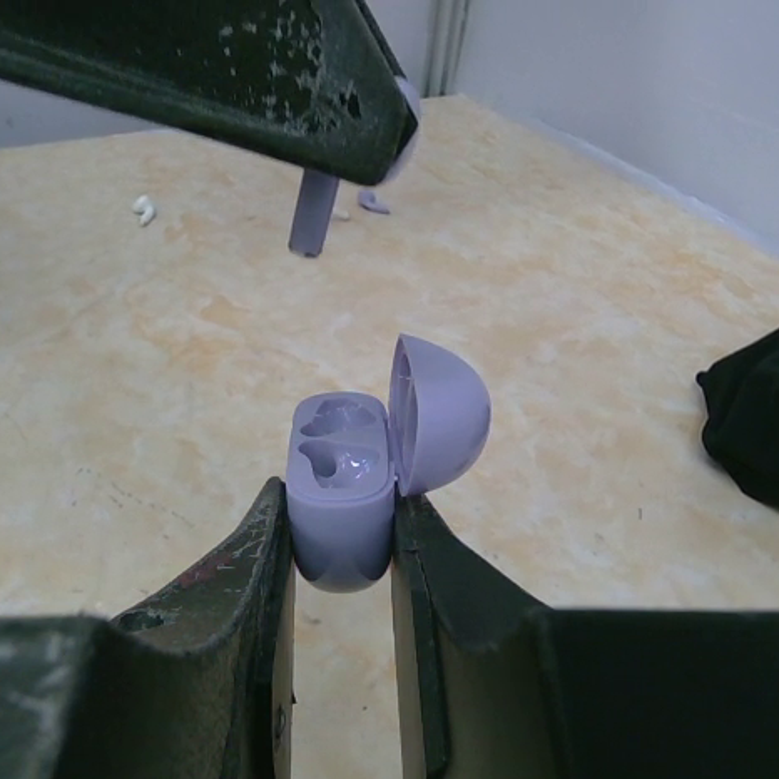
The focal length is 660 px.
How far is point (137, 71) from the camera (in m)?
0.09
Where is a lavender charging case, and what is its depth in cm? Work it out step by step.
Position in the image: (356, 450)
Opposite edges: (295, 546), (452, 352)
Apparent size = sqrt((452 - 295)^2 + (546 - 352)^2) = 250 px
True size ≈ 4.8 cm
Distance = focal length * true size / apparent size = 660 * 4.8 / 250 = 12.7 cm
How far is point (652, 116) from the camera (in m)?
0.65
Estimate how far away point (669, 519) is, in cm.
33.0
